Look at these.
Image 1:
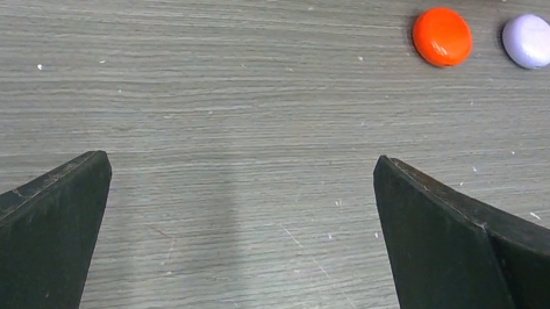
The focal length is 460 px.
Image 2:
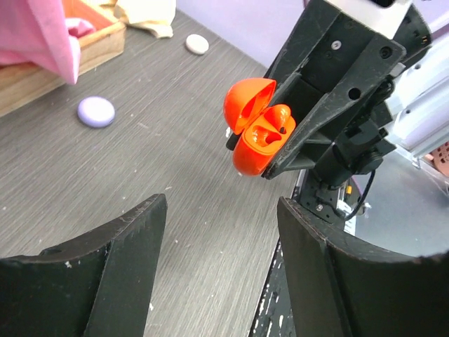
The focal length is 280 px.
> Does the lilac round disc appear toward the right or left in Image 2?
Left.
